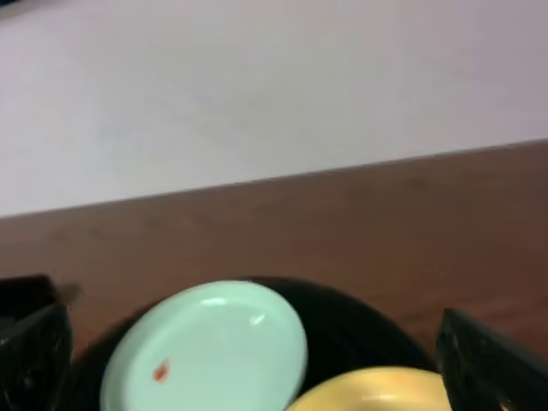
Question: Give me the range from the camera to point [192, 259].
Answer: 0.496m

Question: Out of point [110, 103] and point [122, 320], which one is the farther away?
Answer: Point [110, 103]

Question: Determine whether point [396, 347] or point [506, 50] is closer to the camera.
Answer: Point [396, 347]

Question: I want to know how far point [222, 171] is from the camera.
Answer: 0.645m

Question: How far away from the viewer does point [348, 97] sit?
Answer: 0.566m

